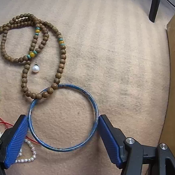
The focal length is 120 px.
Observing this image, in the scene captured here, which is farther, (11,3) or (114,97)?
(11,3)

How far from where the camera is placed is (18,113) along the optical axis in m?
0.119

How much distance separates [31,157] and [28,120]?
42 mm

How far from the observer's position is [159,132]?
0.422 feet

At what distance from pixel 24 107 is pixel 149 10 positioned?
0.285 meters

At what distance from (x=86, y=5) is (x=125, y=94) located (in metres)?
0.158

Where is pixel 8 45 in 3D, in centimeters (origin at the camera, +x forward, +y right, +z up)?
(14.2, -11.1, 6.2)

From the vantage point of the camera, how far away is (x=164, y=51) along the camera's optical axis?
0.166 metres

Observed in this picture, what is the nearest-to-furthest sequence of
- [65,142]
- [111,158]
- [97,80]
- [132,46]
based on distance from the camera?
1. [111,158]
2. [65,142]
3. [97,80]
4. [132,46]

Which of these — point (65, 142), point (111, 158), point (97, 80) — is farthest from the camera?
point (97, 80)

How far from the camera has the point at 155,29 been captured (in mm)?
181

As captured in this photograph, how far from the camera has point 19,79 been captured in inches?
5.12

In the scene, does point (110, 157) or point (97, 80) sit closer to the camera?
point (110, 157)

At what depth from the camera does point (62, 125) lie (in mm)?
121

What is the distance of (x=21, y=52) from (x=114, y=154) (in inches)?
6.07

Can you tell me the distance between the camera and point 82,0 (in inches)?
7.16

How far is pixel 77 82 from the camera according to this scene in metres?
0.136

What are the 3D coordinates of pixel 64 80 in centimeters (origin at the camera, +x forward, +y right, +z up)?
(13.5, -2.5, 0.7)

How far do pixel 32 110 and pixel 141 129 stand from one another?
12.5 cm

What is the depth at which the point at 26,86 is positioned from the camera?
0.416 ft

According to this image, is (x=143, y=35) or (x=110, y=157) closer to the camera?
(x=110, y=157)

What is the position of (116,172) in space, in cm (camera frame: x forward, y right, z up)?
(11.2, 3.7, -9.3)

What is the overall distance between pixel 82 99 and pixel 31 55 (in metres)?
0.079
